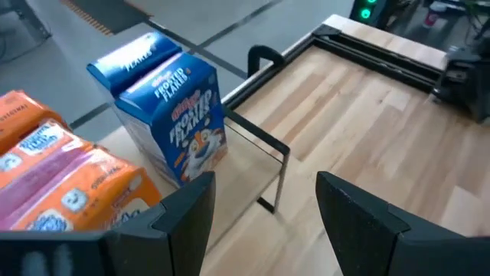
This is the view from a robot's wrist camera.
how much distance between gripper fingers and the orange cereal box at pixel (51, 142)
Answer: It measures 14.1 centimeters.
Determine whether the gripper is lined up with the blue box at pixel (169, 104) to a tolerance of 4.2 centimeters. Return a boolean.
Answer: False
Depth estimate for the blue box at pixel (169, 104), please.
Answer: Close to 17.7 centimeters.
